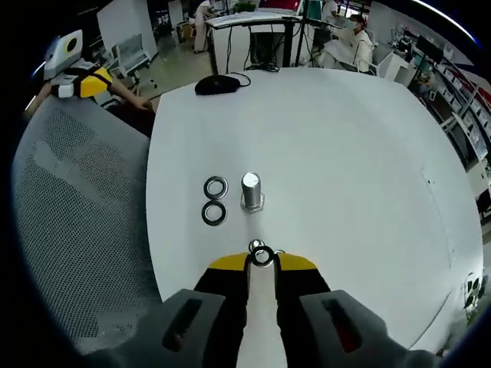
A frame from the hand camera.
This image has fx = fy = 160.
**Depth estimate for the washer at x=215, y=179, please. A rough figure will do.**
23 cm

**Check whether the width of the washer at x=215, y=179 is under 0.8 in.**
No

